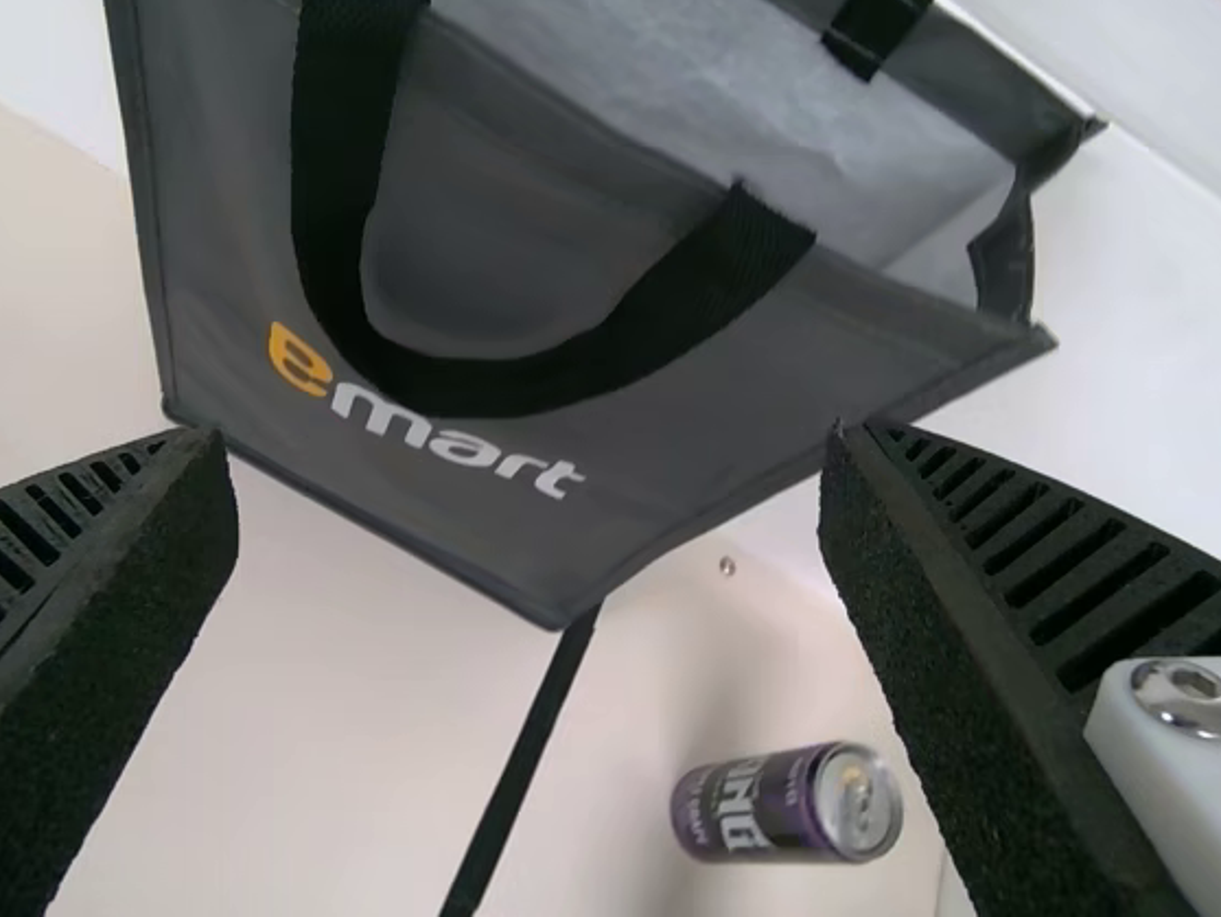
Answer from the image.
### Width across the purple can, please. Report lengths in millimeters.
55 millimetres

